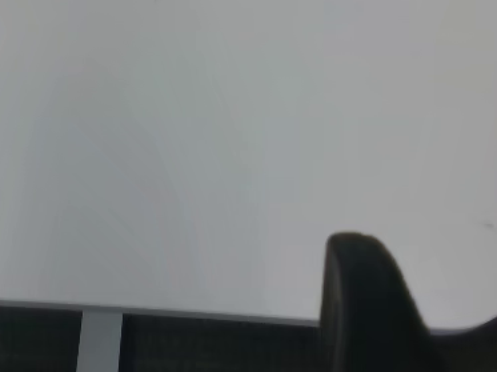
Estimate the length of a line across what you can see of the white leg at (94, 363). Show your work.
Actual span ≈ 6.0 cm
Opposite edges: (78, 362), (118, 366)
Span in pixels = √((118 − 78)² + (366 − 362)²) = 40 px
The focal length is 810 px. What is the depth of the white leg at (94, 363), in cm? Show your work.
Depth = focal length × actual span / span in pixels = 810 × 6.0 / 40 = 121.5 cm
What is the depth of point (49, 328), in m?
1.27
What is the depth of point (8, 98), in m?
0.52
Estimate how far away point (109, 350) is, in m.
1.24
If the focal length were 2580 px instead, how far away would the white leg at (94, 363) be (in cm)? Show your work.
Depth = focal length × actual span / span in pixels = 2580 × 6.0 / 40 = 387.0 cm
